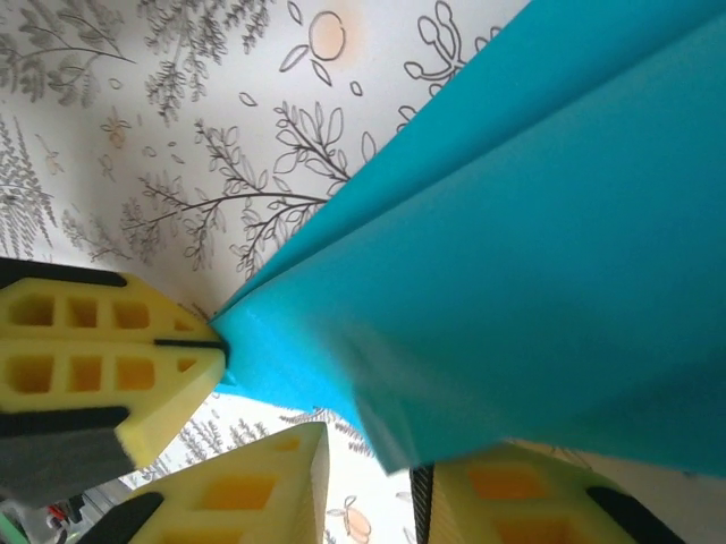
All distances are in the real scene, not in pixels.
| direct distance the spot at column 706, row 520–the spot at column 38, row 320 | 6 inches |
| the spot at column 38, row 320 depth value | 5 inches |
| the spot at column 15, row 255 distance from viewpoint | 10 inches |
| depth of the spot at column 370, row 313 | 4 inches |
